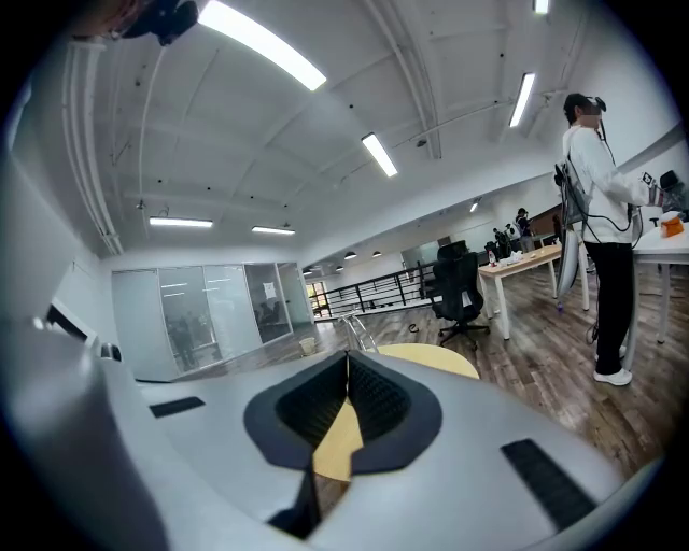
> How far away does the spot at (318, 274) sit from the point where this was shot in meters?
About 6.12 m
> For this image, determine the depth of the spot at (296, 245). (Unit: meters)
About 6.08 m
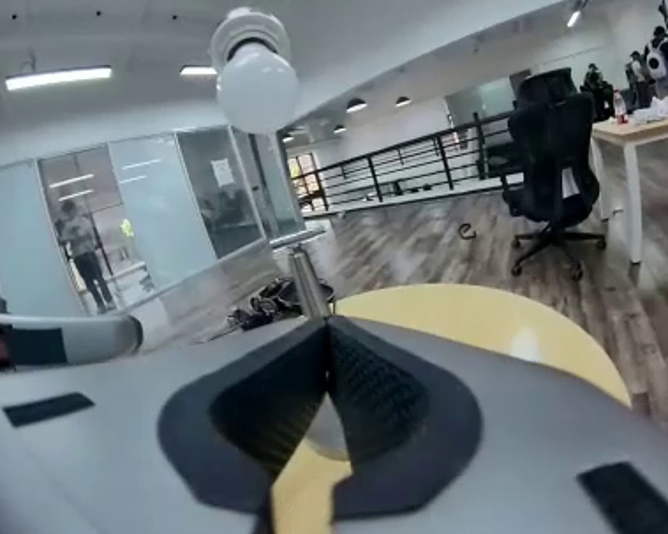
> How far away does the spot at (295, 11) sit from the point where this was shot in meters?
About 2.93 m
> For this image, determine the depth of the spot at (367, 281). (Unit: meters)
About 2.29 m
